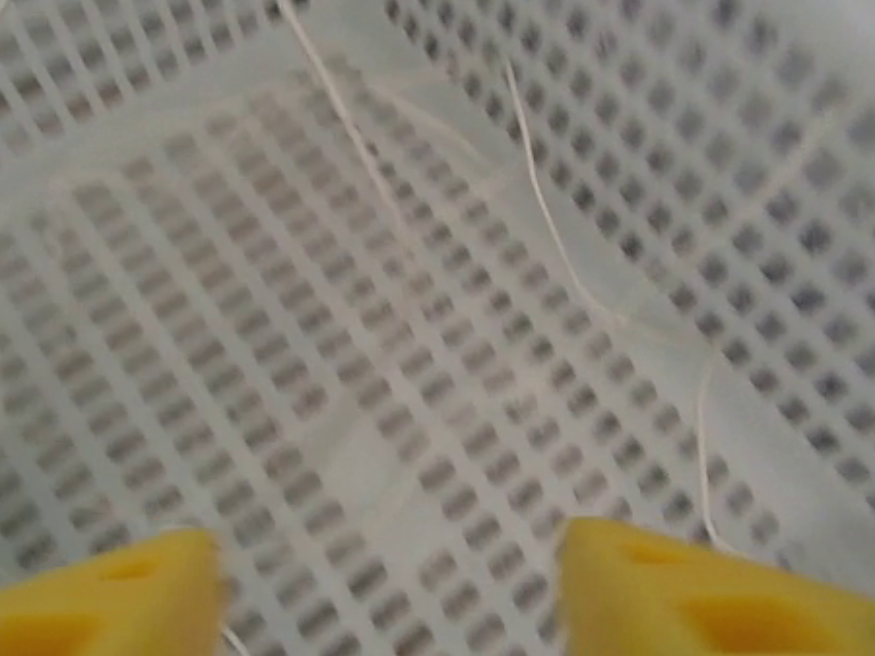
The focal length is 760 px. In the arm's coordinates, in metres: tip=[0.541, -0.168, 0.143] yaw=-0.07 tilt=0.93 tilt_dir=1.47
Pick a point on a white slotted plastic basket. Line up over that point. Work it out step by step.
White slotted plastic basket: at (383, 398)
Where the gripper would land: (372, 619)
Error right in the image ≈ 0.004 m
Error up in the image ≈ 0.058 m
Image right, in the arm's axes = (cos(yaw), sin(yaw)) = (cos(-0.07), sin(-0.07)) = (0.998, -0.070)
Image up, in the arm's axes = (-sin(yaw), cos(yaw)) = (0.070, 0.998)
Move = error right · image right + error up · image up = 0.004 · (0.998, -0.070) + 0.058 · (0.070, 0.998) = (0.008, 0.058) m
New position = tip + move = (0.541, -0.168) + (0.008, 0.058) = (0.549, -0.110) m
Distance to move = √(0.008² + 0.058²) = 0.059 m
Lined up already (within 0.02 m)? 0.059 ≥ 0.02, so no
